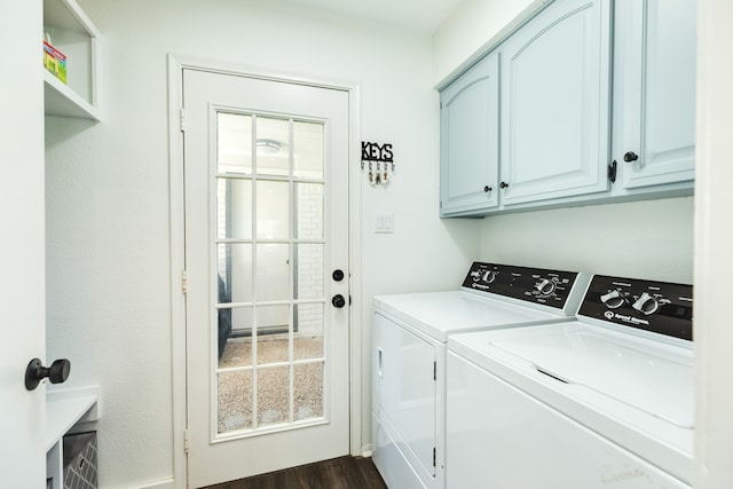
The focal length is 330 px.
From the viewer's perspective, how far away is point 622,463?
61 cm

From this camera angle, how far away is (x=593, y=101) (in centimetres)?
112

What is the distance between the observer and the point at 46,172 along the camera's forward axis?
145cm

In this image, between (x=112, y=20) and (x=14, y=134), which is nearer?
(x=14, y=134)

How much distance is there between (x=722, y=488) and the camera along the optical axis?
0.35 metres

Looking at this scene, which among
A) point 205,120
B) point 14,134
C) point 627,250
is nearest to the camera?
point 14,134

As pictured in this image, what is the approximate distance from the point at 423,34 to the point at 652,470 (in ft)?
7.40

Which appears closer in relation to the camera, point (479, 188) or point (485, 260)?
point (479, 188)

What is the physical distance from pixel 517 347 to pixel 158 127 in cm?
183

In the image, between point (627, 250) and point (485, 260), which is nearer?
point (627, 250)

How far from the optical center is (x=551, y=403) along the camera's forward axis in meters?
0.76

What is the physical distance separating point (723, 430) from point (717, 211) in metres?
0.23

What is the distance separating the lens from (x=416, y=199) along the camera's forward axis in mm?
2053

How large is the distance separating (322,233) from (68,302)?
48.4 inches

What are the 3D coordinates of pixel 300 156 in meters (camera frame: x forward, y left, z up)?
(1.85, 0.37, 0.50)

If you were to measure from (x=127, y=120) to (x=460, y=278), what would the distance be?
2.03 m

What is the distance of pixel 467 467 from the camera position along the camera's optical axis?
104 centimetres

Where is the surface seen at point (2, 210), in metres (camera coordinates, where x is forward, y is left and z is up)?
(0.72, 0.80, 0.08)

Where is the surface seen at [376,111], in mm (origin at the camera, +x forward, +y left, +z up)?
(1964, -58, 798)

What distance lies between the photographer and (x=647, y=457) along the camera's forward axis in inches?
22.7

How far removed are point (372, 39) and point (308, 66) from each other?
1.45 ft

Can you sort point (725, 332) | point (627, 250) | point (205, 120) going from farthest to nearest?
point (205, 120) > point (627, 250) > point (725, 332)

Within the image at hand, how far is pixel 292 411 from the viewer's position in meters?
1.84
